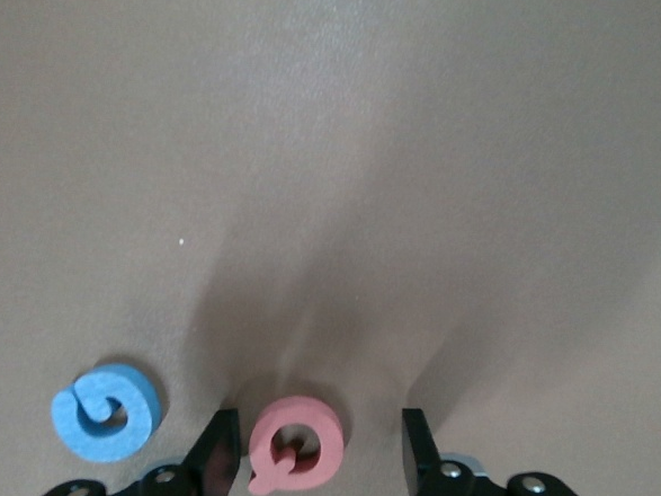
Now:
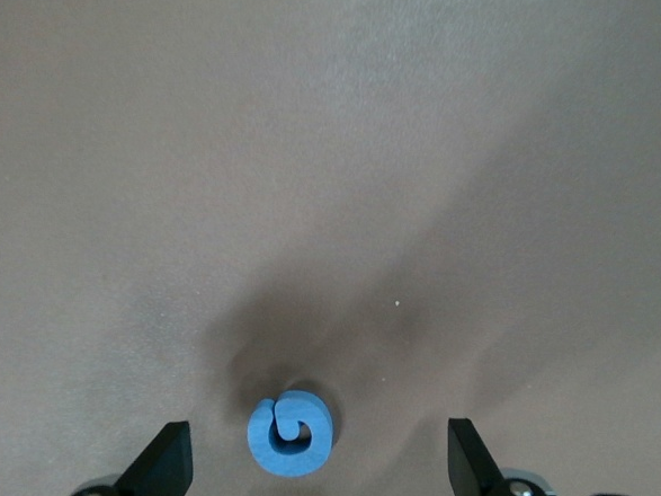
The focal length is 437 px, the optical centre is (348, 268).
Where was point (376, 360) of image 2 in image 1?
[182, 309]
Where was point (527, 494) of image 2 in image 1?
on the gripper
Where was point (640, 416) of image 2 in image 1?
[492, 301]
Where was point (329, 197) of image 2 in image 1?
[70, 140]
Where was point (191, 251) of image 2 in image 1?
out of view
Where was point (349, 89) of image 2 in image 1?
[50, 8]
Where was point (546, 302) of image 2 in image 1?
[349, 199]
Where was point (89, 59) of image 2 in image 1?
out of view
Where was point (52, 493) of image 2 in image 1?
out of view
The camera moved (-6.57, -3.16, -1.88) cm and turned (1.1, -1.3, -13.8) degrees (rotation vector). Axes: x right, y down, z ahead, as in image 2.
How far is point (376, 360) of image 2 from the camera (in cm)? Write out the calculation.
Match in image 1: (182, 309)
Lens distortion: small
Without the rotation = (182, 309) rotated by (-1.1, 1.3, 13.8) degrees = (187, 278)
Disparity in x = 187 - 376 = -189 px
Pixels from centre = 187 - 348 = -161 px
Depth = (focal length * move right - pixels from centre * move ahead) / disparity = (437 * (-6.57) - (-161) * (-1.88)) / (-189) = (-2871.09 - 302.68) / (-189) = -3173.77 / (-189) = 16.8 cm
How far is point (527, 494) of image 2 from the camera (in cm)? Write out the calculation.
Match in image 1: it moves with the camera, so can't triangulate
Depth: about 10.1 cm
